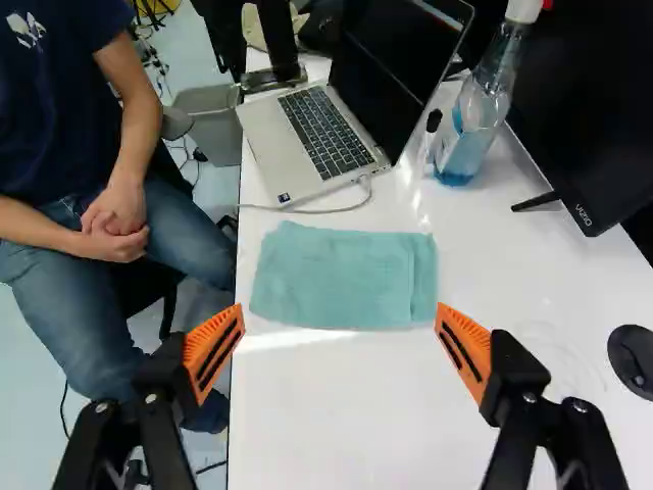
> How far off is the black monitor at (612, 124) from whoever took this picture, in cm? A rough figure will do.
26 centimeters
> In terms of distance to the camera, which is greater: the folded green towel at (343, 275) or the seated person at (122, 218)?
the seated person
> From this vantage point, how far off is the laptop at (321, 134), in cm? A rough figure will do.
47 centimeters
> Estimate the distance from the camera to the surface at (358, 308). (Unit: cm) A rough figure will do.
31 centimeters
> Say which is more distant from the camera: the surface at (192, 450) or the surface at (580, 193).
the surface at (192, 450)
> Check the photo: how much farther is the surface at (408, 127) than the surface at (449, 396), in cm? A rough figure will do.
12 centimeters
